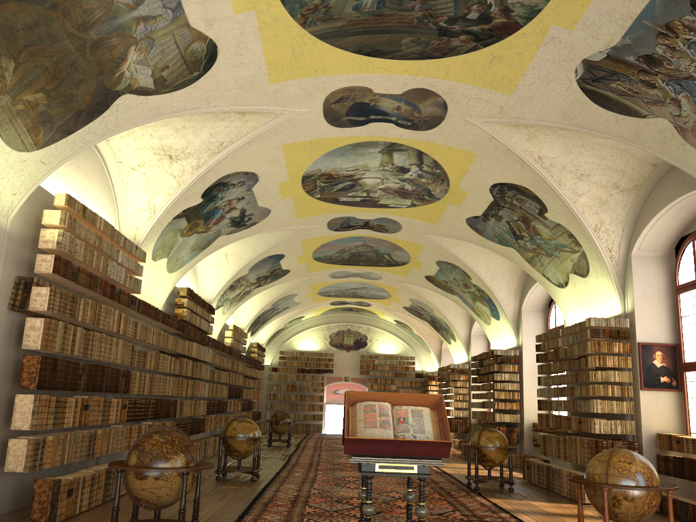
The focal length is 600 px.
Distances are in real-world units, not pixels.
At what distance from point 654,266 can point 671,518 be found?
731 cm

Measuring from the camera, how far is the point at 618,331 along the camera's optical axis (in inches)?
507

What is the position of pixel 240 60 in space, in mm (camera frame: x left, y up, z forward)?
(1710, 3380, 9566)

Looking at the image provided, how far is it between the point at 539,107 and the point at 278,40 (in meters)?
4.67

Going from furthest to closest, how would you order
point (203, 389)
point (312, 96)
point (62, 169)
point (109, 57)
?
point (203, 389)
point (312, 96)
point (62, 169)
point (109, 57)

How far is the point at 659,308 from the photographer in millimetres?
12994

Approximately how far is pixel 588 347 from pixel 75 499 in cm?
1029

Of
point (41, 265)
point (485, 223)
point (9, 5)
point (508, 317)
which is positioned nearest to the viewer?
point (9, 5)

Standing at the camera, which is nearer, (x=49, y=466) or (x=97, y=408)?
(x=49, y=466)

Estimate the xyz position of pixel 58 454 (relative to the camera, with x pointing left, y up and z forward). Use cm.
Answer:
(446, -280, 930)

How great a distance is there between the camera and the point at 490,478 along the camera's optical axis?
14.0m

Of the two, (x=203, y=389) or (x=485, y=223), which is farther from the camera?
(x=203, y=389)

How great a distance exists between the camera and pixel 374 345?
38341 mm

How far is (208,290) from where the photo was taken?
20.8 metres

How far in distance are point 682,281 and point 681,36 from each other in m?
6.58

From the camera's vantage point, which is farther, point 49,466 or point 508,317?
point 508,317

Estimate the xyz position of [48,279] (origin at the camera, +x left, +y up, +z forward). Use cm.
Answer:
(469, -9, 943)

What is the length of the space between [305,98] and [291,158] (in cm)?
263

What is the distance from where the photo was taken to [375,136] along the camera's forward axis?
514 inches

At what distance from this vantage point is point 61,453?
9.41 meters

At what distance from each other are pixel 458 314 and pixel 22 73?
23322 mm

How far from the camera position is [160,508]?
7513mm

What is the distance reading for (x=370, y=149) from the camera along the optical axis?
45.2 feet
